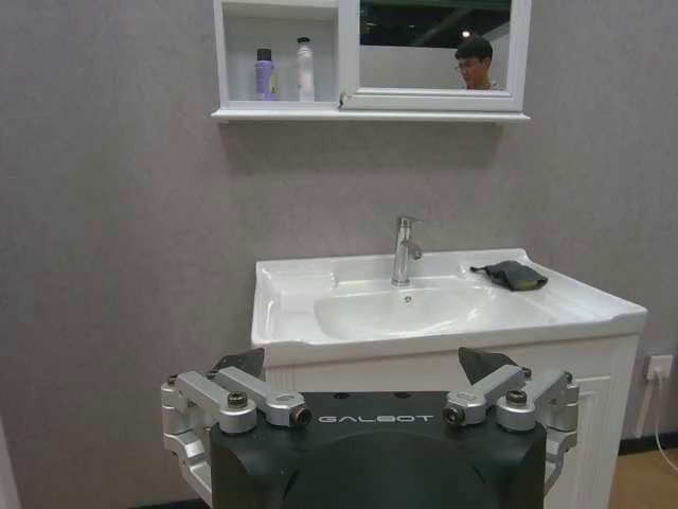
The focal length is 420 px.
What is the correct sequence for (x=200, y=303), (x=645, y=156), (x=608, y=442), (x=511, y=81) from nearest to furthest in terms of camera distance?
(x=608, y=442), (x=511, y=81), (x=200, y=303), (x=645, y=156)

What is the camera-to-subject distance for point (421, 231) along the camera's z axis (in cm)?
121.8

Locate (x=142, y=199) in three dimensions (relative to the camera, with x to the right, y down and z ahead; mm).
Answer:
(-507, -153, 1064)

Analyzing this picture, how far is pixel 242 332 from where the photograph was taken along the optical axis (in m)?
1.194

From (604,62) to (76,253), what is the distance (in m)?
1.547

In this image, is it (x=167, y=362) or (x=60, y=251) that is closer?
(x=60, y=251)

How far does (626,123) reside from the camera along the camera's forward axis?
49.20 inches

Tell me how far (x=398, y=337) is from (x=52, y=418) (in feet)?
3.440

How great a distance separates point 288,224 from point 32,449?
38.19 inches

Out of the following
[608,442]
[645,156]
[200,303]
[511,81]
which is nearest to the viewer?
[608,442]

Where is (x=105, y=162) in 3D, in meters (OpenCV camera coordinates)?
(-0.584, -0.241, 1.029)

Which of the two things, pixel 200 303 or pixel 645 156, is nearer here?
pixel 200 303

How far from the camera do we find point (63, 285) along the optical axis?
1.082m

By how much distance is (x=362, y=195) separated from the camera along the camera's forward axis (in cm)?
116.0

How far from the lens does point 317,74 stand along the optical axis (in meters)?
1.063

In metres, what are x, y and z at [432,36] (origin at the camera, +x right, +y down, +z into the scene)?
(0.226, -0.548, 1.019)

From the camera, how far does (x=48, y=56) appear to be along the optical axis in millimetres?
956

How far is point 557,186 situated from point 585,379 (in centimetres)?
63.7

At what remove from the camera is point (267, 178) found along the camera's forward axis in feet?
3.624

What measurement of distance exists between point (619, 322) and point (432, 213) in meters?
0.545

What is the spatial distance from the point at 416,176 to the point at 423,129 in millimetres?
127

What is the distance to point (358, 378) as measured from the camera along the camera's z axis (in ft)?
2.527

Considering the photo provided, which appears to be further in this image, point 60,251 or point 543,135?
point 543,135
